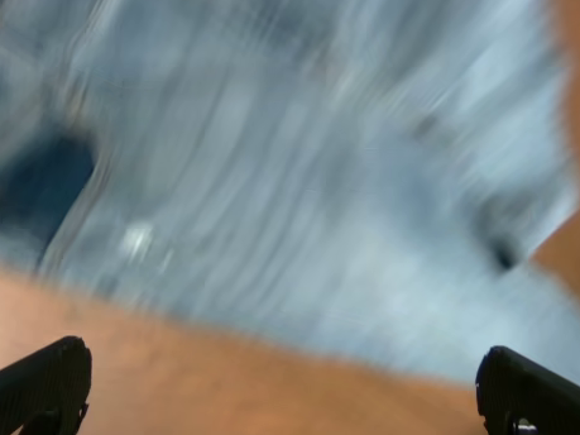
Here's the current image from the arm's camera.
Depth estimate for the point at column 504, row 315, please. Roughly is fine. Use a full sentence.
The depth at the point at column 504, row 315 is 51 centimeters.
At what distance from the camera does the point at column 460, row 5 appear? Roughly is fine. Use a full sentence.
The point at column 460, row 5 lies at roughly 36 centimeters from the camera.
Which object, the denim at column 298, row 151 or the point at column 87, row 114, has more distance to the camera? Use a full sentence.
Of the denim at column 298, row 151 and the point at column 87, row 114, the one farther from the camera is the denim at column 298, row 151.
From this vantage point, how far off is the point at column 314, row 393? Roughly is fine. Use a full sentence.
The camera is separated from the point at column 314, row 393 by 40 centimeters.
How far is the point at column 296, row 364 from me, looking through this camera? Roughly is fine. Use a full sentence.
The point at column 296, row 364 is at a depth of 38 centimeters.
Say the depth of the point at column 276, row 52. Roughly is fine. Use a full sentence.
The point at column 276, row 52 lies at roughly 29 centimeters from the camera.
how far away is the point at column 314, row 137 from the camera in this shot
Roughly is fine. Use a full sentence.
Seen from the camera, the point at column 314, row 137 lies at a depth of 33 centimeters.
